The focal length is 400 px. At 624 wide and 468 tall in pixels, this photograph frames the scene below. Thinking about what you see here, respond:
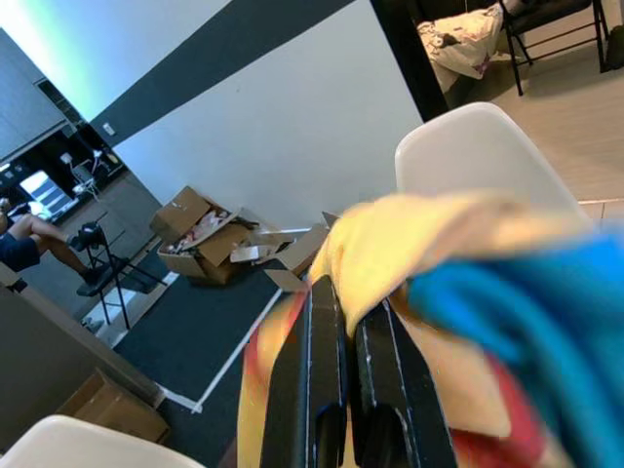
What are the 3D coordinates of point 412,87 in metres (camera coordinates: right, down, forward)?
(0.332, -0.487, 1.317)

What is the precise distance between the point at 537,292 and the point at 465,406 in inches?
1.23

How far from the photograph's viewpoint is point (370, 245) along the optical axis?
3.77 inches

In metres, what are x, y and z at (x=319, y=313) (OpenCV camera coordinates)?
(0.001, 0.017, 0.084)

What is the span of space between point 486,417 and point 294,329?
45 mm

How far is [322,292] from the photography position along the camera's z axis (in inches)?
3.65

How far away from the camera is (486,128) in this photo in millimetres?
876

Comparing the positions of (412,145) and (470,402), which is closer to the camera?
(470,402)

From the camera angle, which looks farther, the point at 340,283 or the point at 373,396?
the point at 340,283

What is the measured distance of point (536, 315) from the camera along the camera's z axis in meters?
0.090

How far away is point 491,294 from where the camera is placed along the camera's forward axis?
0.092 meters

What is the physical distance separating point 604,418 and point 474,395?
0.028 meters

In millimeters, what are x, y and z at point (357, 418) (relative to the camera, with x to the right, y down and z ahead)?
(8, 34, 72)

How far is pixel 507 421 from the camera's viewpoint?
0.083 metres

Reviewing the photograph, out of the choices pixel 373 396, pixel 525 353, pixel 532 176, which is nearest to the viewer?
pixel 373 396

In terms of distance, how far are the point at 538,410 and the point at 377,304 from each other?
1.71 inches

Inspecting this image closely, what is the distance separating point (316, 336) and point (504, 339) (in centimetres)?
4.6

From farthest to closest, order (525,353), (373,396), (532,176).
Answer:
(532,176) > (525,353) > (373,396)

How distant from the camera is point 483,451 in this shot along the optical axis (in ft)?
0.273

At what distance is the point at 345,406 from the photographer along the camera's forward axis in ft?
0.224

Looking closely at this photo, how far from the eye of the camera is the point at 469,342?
9.1 centimetres

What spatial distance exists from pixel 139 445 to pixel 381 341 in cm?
105.2

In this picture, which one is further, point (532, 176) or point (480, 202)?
point (532, 176)
